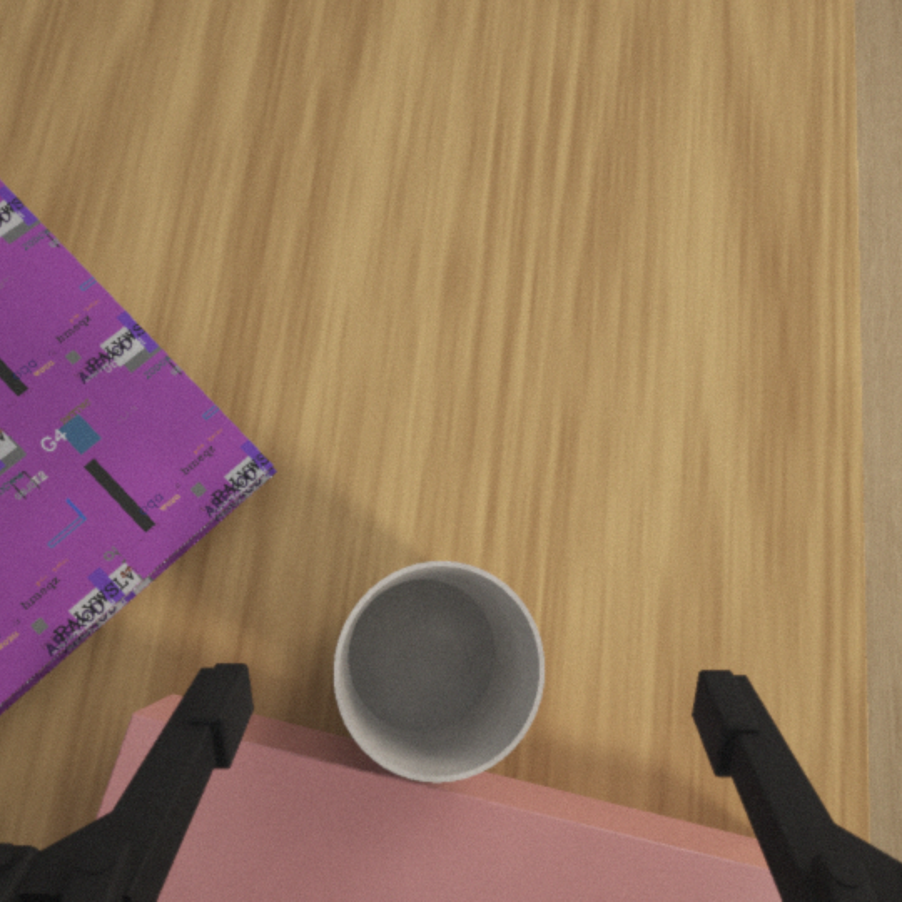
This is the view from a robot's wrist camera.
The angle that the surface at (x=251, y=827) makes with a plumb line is 90 degrees.
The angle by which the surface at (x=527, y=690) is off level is 89 degrees.
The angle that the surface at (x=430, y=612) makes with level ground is 0 degrees.
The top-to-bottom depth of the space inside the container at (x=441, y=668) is 57 millimeters.
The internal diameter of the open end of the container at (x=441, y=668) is 55 millimeters.
